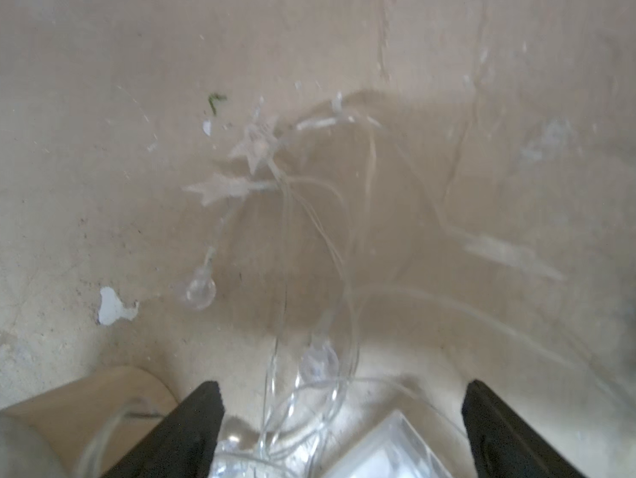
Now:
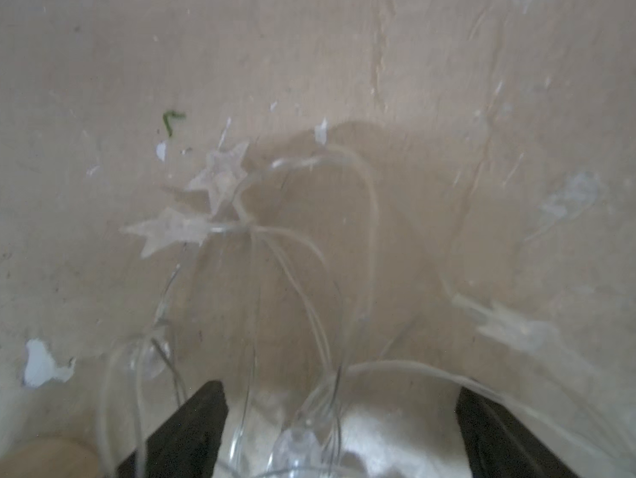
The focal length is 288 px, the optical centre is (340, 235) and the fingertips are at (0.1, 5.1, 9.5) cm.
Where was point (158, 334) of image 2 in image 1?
[207, 272]
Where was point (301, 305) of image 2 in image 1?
[323, 244]
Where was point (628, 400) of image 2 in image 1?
[598, 310]
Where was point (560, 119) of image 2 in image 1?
[536, 79]
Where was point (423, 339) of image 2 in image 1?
[424, 267]
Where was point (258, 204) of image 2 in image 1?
[287, 163]
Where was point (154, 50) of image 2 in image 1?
[201, 46]
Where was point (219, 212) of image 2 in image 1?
[256, 172]
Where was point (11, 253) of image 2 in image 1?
[87, 218]
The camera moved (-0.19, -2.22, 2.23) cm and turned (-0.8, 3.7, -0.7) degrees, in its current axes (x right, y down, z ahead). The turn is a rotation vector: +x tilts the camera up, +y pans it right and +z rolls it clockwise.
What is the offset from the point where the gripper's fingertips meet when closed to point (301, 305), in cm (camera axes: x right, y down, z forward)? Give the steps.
In image 1: (323, 244)
Lens distortion: small
Without the rotation = (323, 244) rotated by (0.8, -3.7, 0.7) degrees = (304, 240)
Disparity in y = 240 - 305 = -65 px
Pixels from centre = 240 - 235 = 5 px
Depth = (focal length * move down - pixels from centre * move ahead) / disparity = (288 * (-2.22) - 5 * 2.23) / (-65) = (-639.36 - 11.15) / (-65) = -650.51 / (-65) = 10.0 cm
Right of the camera = (x - centre x) * depth / focal length = (301 - 340) * 10.0 / 288 = -1.4 cm
Down from the camera = (y - centre y) * depth / focal length = (305 - 235) * 10.0 / 288 = 2.4 cm
From the fingertips = (right, down, depth) - fingertips = (-1.4, 2.4, 10.0) - (0.1, 5.1, 9.5) = (-1.5, -2.7, 0.5) cm
Between the fingers? no
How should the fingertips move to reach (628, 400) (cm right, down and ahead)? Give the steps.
In image 1: (598, 310)
Lens distortion: small
Without the rotation = (598, 310) rotated by (0.8, -3.7, 0.7) degrees = (565, 305)
Disparity in y = 305 - 400 = -95 px
Pixels from centre = 305 - 235 = 70 px
Depth = (focal length * move down - pixels from centre * move ahead) / disparity = (288 * (-2.22) - 70 * 2.23) / (-95) = (-639.36 - 156.1) / (-95) = -795.46 / (-95) = 8.4 cm
Right of the camera ~ 8.4 cm
Down from the camera ~ 4.5 cm
From the fingertips = (right, down, depth) - fingertips = (8.4, 4.5, 8.4) - (0.1, 5.1, 9.5) = (8.3, -0.6, -1.1) cm
Between the fingers? no
